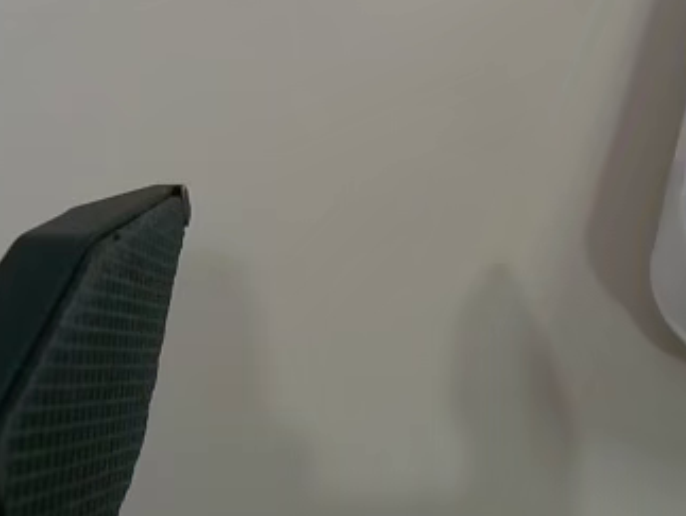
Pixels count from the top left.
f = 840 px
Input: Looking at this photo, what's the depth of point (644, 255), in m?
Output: The depth is 0.169 meters.
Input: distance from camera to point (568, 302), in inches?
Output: Roughly 6.5 inches from the viewpoint.
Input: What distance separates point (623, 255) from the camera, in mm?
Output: About 169 millimeters.
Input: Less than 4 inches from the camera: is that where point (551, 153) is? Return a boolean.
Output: False
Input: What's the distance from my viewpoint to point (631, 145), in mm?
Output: Looks like 184 millimeters.
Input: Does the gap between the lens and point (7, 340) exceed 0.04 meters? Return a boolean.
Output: True
